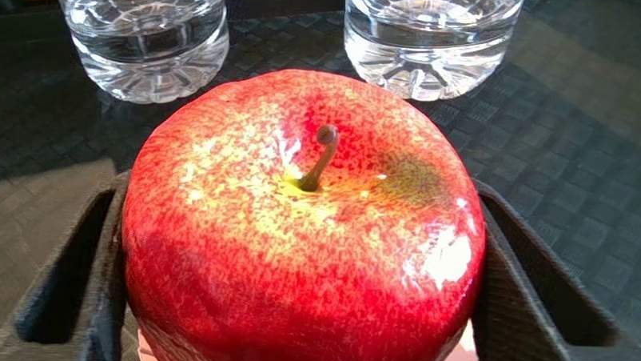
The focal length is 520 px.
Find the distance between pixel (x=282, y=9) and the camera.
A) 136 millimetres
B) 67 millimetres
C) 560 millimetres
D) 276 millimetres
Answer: D
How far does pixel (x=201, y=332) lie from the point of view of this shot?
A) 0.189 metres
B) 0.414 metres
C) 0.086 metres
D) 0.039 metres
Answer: C
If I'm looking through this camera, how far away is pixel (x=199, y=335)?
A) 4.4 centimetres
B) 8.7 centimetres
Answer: B
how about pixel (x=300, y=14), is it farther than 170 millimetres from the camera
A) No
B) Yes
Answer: B
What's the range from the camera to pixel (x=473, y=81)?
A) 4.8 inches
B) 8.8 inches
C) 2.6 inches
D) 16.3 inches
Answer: B
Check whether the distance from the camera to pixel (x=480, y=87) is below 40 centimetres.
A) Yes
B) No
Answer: A
